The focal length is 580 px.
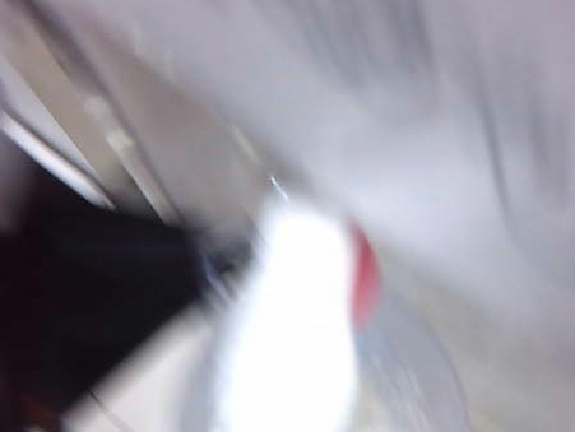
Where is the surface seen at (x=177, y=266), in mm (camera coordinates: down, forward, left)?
(16, 185, 35)

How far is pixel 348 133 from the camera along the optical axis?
7.5 centimetres

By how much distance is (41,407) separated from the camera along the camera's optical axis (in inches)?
6.23

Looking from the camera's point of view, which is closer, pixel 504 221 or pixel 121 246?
pixel 504 221

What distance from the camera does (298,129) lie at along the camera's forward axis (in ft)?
0.272

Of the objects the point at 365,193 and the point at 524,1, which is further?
the point at 365,193

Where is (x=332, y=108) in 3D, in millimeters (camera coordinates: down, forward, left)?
(-13, 73, -6)

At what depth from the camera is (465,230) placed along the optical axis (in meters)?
0.072

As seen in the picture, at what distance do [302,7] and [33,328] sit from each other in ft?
0.420

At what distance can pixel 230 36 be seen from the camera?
77 millimetres

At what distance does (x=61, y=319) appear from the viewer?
16.5cm

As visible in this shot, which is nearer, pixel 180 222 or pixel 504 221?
pixel 504 221

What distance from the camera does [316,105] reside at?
75 mm

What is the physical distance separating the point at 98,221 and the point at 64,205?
0.011m

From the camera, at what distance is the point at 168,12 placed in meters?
0.082

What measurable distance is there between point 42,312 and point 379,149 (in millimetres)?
123

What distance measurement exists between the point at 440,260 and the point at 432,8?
0.137 feet

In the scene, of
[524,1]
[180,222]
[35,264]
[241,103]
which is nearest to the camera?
[524,1]

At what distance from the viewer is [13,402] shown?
15.2 centimetres

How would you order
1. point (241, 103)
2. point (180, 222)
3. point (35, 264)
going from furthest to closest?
point (180, 222) > point (35, 264) > point (241, 103)

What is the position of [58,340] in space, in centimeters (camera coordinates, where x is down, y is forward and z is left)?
(3.5, 16.3, 6.4)

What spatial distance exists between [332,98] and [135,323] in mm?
124

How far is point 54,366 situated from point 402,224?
119mm
